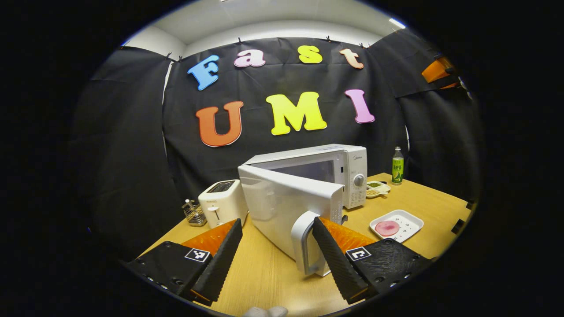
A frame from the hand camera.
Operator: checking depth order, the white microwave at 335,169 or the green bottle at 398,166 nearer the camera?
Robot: the white microwave
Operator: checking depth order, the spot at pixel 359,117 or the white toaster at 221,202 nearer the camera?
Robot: the white toaster at 221,202
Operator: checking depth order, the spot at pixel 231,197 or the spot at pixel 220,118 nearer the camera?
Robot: the spot at pixel 231,197
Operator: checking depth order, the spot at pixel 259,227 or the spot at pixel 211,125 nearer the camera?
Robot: the spot at pixel 259,227
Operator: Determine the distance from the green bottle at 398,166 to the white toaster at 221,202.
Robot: 72.8 cm
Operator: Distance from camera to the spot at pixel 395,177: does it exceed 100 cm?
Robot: nope
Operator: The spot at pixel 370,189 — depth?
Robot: 52.1 cm
